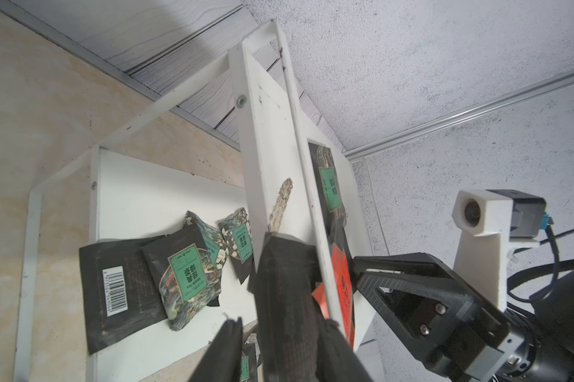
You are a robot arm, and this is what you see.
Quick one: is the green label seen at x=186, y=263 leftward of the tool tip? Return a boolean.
True
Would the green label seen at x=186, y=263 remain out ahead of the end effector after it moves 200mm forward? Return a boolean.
False
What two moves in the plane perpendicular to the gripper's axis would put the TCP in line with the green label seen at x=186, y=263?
Left by 93mm, then down by 96mm
